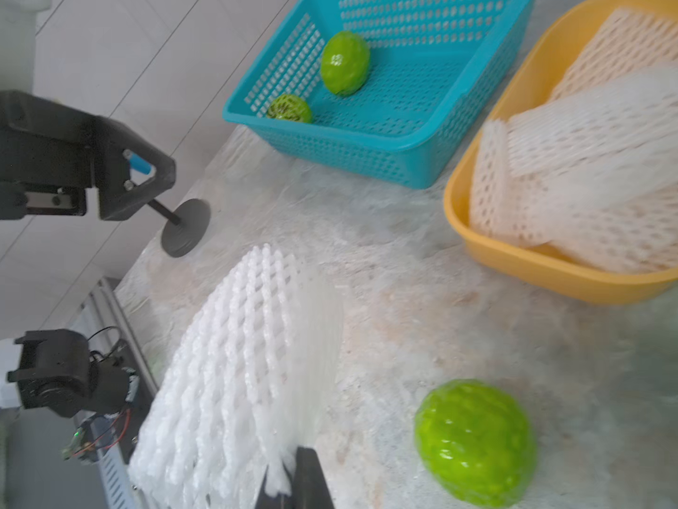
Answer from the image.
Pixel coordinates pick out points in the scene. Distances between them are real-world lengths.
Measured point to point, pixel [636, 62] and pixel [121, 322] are 73.2 cm apart.
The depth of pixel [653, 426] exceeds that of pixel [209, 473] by 14.2 cm.
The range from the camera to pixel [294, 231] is 45.7 cm.
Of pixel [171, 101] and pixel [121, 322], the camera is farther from pixel [171, 101].
